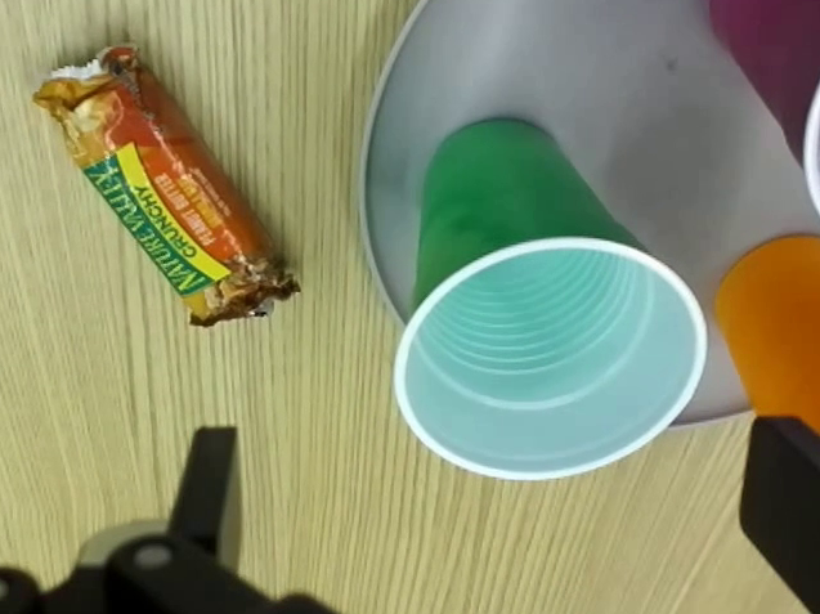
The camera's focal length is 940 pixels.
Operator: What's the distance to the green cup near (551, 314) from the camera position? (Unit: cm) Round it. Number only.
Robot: 34
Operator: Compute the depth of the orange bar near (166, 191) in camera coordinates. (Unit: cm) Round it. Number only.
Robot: 35
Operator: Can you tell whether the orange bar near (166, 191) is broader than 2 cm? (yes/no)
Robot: yes
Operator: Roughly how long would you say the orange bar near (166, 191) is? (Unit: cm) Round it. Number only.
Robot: 11
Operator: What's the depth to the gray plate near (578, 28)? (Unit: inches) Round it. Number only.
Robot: 13
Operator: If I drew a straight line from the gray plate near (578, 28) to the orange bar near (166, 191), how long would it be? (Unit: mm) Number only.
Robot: 159
